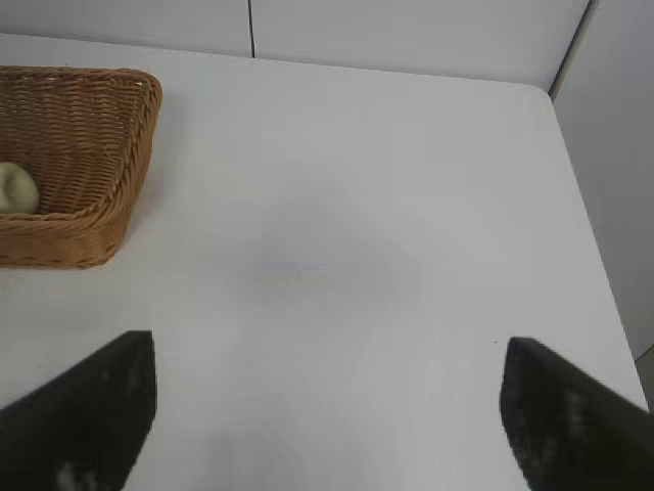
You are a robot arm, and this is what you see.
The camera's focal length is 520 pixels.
From where the picture was taken, the pastry at (17, 188) is about 449 mm away.
The estimated depth of the spot at (470, 81) from the camera is 682 mm.
Of the spot at (484, 154) and the spot at (179, 218), the camera is closer to the spot at (179, 218).
